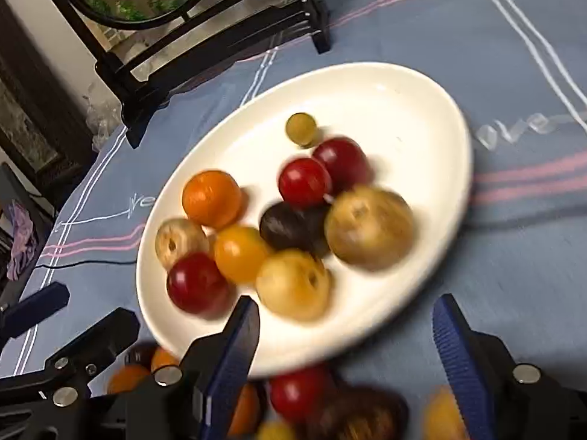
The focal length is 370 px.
[request] width of the red fruit at [303, 182] more than 1.4 centimetres? Write 1 for yes and 0 for no.
[reply] 1
[request] In the image, is the white plate at [402, 99] down or up with respect to the red fruit at [303, 182]?
[reply] up
[request] To bring the white plate at [402, 99] to the small olive-green fruit at [300, 128], should the robot move it toward the left or the right side of the image?
[reply] left
[request] Using the red fruit at [303, 182] as the anchor, say whether the white plate at [402, 99] is right or left of it in the image.
[reply] right
